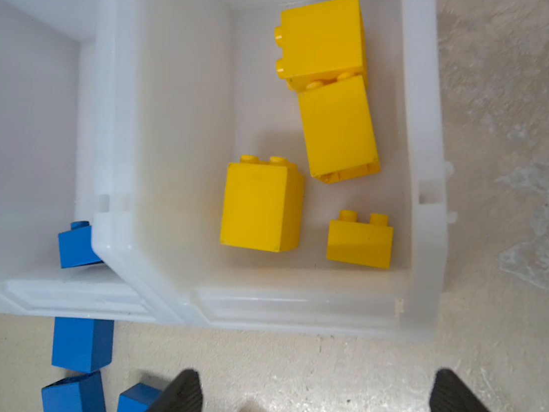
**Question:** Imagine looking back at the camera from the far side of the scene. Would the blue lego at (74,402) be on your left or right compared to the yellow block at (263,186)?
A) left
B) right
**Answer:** B) right

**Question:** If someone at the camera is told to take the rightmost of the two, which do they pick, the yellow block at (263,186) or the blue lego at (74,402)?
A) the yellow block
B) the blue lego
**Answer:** A) the yellow block

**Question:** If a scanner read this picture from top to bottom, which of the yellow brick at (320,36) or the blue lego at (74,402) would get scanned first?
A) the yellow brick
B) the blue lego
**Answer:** A) the yellow brick

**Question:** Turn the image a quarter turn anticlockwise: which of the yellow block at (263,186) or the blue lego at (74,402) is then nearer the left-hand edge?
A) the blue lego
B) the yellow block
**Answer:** B) the yellow block

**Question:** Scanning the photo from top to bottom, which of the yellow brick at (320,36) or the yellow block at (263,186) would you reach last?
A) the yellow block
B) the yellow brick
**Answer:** A) the yellow block

